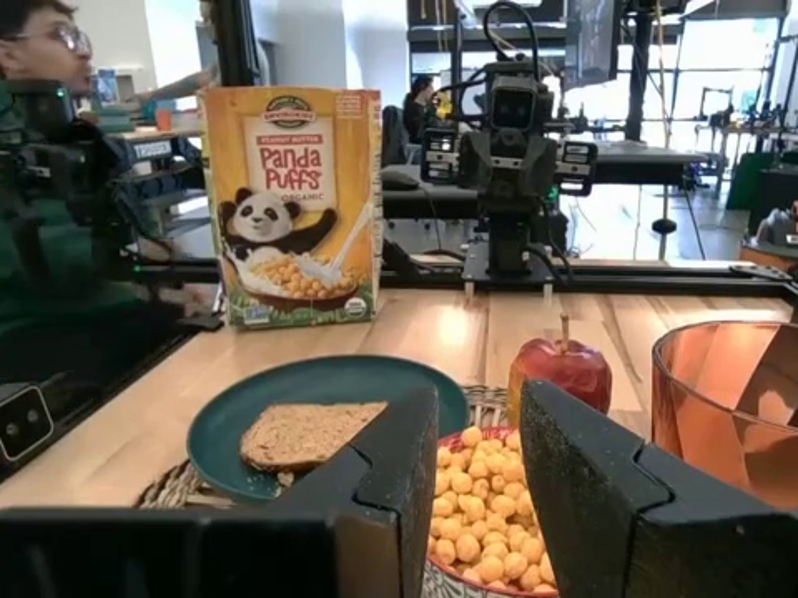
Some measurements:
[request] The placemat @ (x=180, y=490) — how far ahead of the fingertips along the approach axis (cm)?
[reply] 19.4
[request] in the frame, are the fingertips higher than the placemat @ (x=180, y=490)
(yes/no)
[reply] yes
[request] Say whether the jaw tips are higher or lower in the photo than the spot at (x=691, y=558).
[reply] higher
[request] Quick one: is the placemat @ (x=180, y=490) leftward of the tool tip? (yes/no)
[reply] yes
